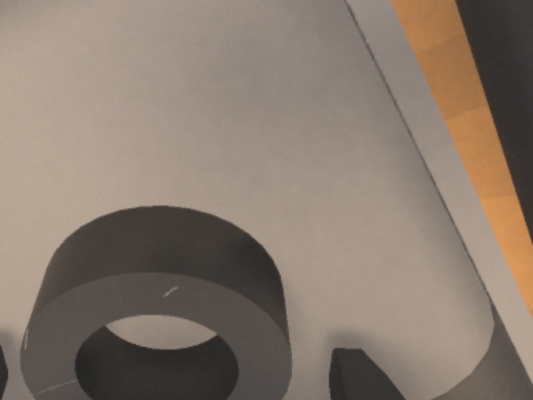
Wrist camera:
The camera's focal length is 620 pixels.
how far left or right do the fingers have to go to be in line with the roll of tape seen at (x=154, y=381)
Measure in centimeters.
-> 0.3 cm left.
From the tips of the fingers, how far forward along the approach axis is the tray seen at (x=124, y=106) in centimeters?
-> 0.7 cm.
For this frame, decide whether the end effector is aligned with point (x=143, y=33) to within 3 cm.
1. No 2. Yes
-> 1.
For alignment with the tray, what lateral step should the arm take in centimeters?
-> 0.5 cm left.
